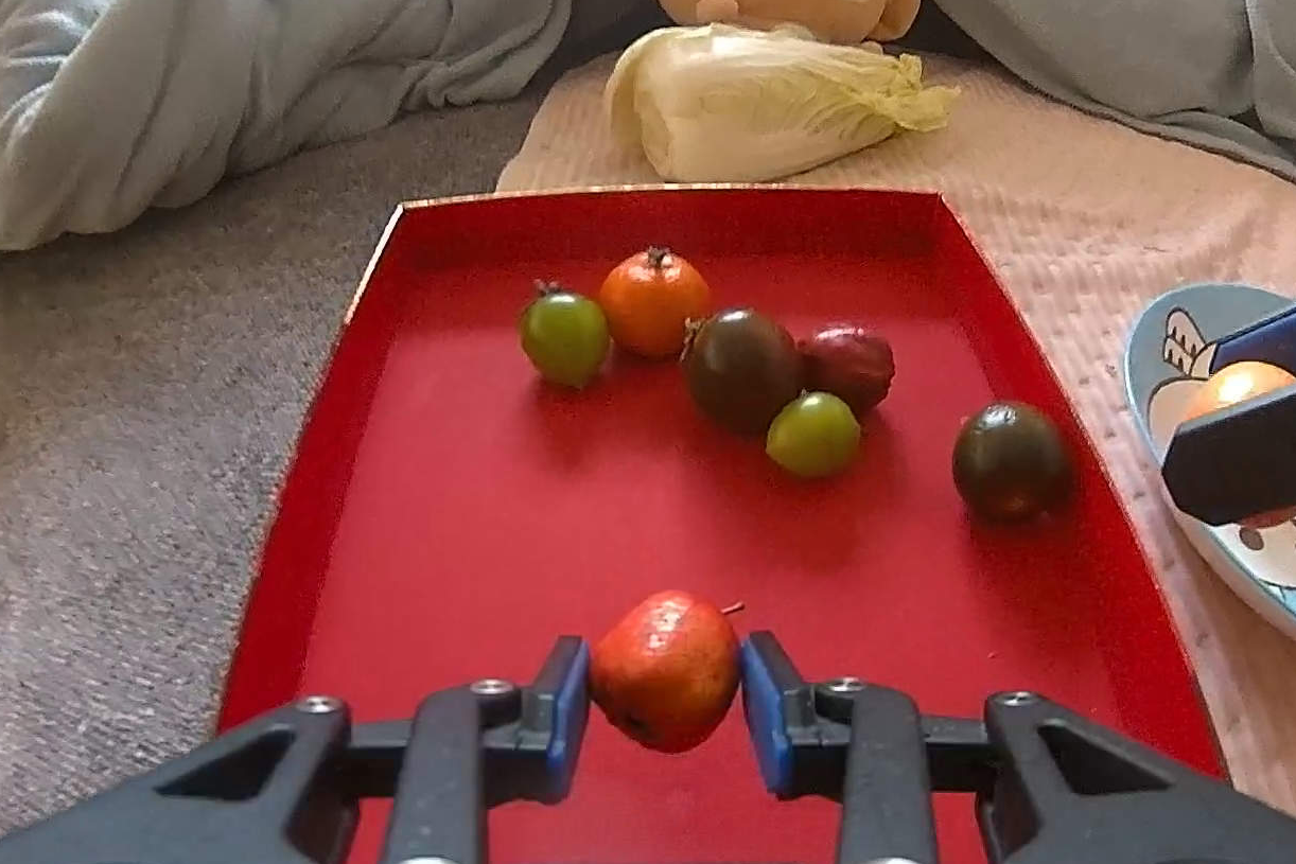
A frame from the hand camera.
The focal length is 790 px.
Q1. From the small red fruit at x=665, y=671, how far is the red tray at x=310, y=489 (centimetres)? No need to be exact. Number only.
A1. 14

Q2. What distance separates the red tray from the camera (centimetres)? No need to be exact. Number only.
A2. 22

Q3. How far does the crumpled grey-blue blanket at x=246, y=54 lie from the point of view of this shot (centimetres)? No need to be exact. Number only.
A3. 38

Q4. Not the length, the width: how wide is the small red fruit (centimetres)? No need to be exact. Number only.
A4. 3

